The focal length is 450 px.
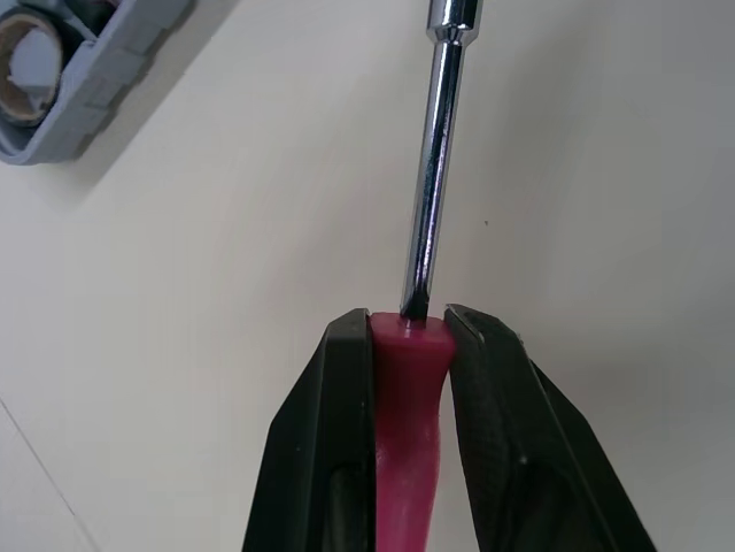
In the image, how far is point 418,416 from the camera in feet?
0.295

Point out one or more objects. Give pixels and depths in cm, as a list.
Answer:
- pink-handled driver (431, 173): 8.3 cm

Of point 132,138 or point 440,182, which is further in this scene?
point 132,138

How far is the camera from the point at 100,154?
0.180m

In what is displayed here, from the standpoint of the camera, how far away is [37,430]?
23.3 cm

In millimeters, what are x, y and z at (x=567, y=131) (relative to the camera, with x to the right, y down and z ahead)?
(47, -35, 107)

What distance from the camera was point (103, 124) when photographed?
0.178 m

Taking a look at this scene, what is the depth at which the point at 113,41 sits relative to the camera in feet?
0.486

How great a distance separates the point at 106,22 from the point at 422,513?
18.2cm

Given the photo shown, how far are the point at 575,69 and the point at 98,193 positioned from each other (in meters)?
0.180

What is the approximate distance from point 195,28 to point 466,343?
147 mm

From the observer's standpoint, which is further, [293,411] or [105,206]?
[105,206]

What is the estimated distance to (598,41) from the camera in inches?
4.17

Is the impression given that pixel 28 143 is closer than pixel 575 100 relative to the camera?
No

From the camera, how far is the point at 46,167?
7.57 inches

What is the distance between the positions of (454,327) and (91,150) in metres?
0.172

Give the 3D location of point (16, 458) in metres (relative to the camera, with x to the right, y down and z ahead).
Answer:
(-0.193, 0.097, 0.243)

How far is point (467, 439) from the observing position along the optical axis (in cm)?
8.0
